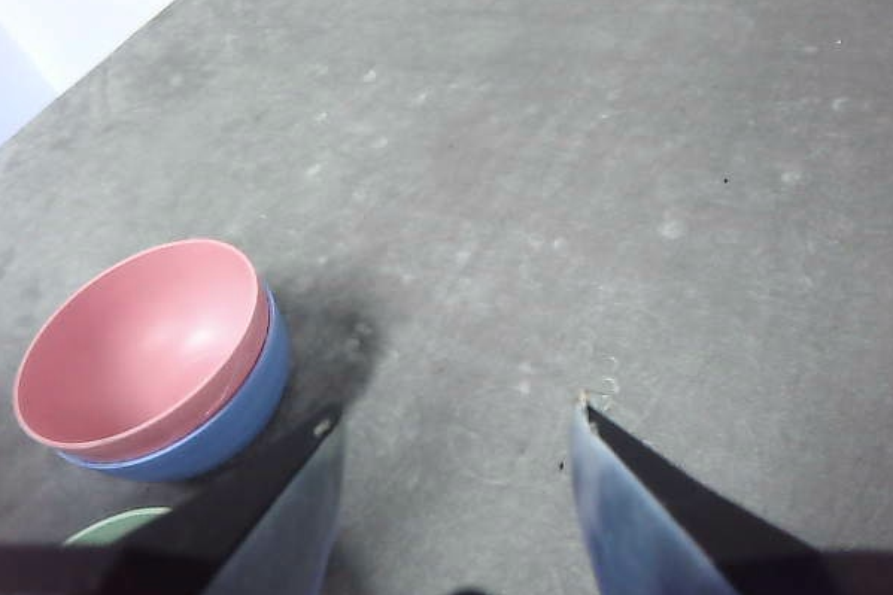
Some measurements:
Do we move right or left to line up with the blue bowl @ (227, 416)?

Left.

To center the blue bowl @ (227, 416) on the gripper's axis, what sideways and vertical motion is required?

Left by 12 centimeters, down by 12 centimeters.

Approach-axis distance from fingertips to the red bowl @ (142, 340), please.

30 centimeters.

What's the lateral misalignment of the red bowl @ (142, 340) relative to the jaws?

Left by 21 centimeters.

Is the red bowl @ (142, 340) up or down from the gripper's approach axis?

Down.

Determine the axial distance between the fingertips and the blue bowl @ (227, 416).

20 centimeters.

